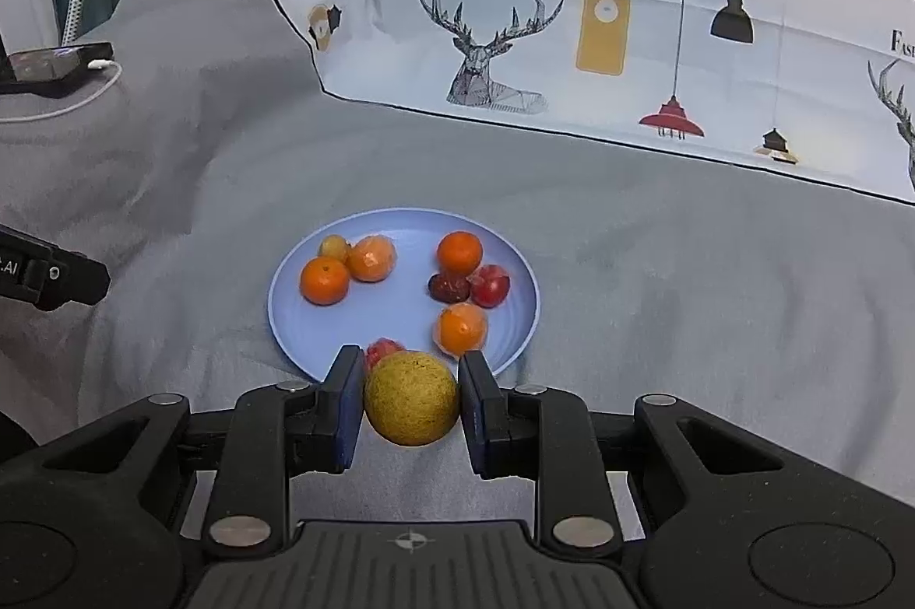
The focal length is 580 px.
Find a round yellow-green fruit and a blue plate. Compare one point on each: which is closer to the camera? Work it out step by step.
Round yellow-green fruit: at (411, 387), depth ≈ 12.4 cm
Blue plate: at (394, 307), depth ≈ 44.2 cm
Depths: 12.4 < 44.2
Closer to the camera: round yellow-green fruit
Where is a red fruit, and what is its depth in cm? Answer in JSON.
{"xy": [489, 282], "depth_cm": 43.2}
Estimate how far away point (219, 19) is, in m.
0.56
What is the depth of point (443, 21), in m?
0.75
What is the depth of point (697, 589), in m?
0.04
